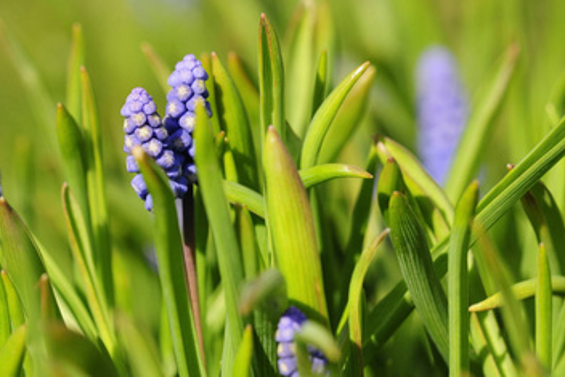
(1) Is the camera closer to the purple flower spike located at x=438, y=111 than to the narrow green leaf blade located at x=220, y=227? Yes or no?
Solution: no
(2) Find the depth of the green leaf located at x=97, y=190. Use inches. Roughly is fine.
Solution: 14 inches
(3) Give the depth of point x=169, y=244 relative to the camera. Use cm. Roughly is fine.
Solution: 29 centimeters
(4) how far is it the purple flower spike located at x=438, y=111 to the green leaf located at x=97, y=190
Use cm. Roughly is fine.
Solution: 14 centimeters
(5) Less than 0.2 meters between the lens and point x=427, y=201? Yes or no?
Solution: no
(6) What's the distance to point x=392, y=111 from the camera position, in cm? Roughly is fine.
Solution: 56 centimeters
